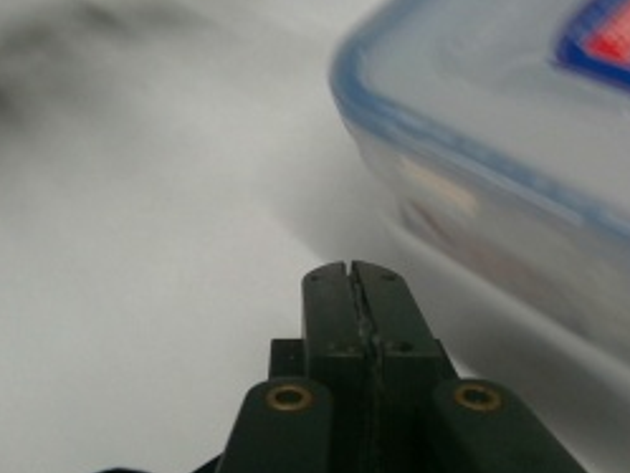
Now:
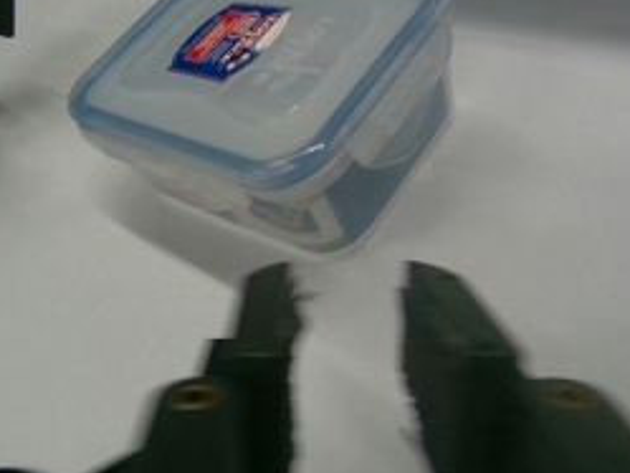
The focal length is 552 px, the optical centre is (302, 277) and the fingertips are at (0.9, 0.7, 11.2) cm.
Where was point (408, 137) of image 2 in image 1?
out of view
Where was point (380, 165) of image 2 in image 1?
out of view
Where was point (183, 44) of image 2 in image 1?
[569, 20]
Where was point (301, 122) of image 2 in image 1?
out of view
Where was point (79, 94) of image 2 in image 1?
[345, 65]
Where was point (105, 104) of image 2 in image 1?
[408, 97]
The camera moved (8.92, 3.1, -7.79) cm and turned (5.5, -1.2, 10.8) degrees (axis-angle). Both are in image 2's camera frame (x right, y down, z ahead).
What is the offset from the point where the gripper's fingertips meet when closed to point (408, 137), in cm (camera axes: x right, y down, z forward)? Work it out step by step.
Same point in image 1: out of view, so can't triangulate
Depth ≈ 18.1 cm
Right of the camera = (x - centre x) × depth / focal length = (408 - 302) × 18.1 / 552 = 3.5 cm
Down from the camera = (y - centre y) × depth / focal length = (137 - 277) × 18.1 / 552 = -4.6 cm
Offset = (right, down, depth) - fingertips = (3.5, -4.6, 18.1) - (0.9, 0.7, 11.2) = (2.6, -5.3, 6.9) cm
Between the fingers? no
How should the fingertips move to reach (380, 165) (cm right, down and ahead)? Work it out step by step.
Same point in image 1: out of view, so can't triangulate
Depth ≈ 17.4 cm
Right of the camera = (x - centre x) × depth / focal length = (380 - 302) × 17.4 / 552 = 2.5 cm
Down from the camera = (y - centre y) × depth / focal length = (165 - 277) × 17.4 / 552 = -3.5 cm
Offset = (right, down, depth) - fingertips = (2.5, -3.5, 17.4) - (0.9, 0.7, 11.2) = (1.6, -4.2, 6.2) cm
Between the fingers? no
